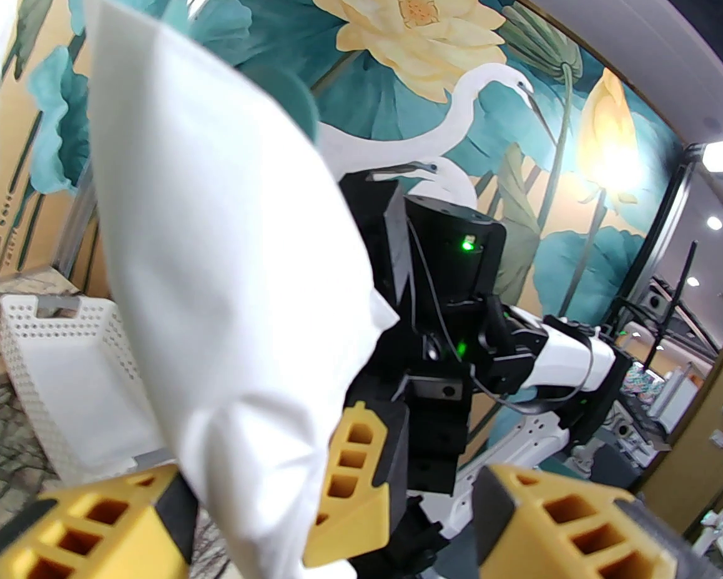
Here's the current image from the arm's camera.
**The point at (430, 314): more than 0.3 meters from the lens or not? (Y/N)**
N

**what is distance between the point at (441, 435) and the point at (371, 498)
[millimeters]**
69 millimeters

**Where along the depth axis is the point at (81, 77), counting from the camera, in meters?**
0.493 meters

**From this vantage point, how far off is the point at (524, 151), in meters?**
0.673 meters

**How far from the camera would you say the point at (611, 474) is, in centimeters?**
279.5 centimeters

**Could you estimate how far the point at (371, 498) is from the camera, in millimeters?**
126 millimeters

